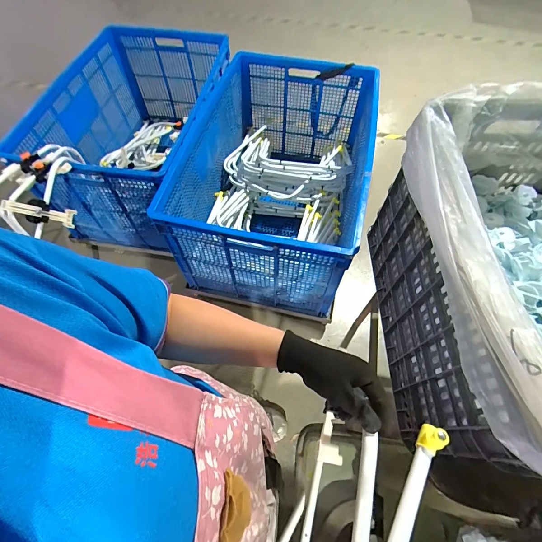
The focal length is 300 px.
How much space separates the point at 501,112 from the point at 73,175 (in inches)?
53.09

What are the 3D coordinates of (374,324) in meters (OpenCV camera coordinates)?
(0.398, 0.204, 1.153)

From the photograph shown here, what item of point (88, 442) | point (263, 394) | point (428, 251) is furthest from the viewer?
point (263, 394)

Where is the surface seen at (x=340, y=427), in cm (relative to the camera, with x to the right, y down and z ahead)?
(28.1, 62.9, 121.1)

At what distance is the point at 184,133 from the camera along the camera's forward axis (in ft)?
3.920

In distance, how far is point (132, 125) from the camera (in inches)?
77.79

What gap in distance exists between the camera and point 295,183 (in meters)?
1.453

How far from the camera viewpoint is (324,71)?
1385 millimetres

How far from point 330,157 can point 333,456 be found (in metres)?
1.361

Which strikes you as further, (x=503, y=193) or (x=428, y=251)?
(x=503, y=193)

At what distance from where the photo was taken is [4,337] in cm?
15.2

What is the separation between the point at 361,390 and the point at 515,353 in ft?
0.555

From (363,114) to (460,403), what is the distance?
1.455m

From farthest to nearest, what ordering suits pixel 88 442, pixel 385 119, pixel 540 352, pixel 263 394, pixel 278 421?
pixel 385 119 → pixel 263 394 → pixel 278 421 → pixel 540 352 → pixel 88 442

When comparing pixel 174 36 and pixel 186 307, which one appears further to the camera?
pixel 174 36

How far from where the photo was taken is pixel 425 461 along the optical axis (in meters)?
0.330

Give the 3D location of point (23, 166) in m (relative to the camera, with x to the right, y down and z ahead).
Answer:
(-0.857, -0.361, 1.041)

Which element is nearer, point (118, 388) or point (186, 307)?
point (118, 388)

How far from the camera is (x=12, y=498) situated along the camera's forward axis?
12.5 cm

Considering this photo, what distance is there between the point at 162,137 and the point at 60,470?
203.5cm

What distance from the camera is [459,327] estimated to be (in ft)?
1.433

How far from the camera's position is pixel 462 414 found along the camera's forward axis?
445 millimetres

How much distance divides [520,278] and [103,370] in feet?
2.288
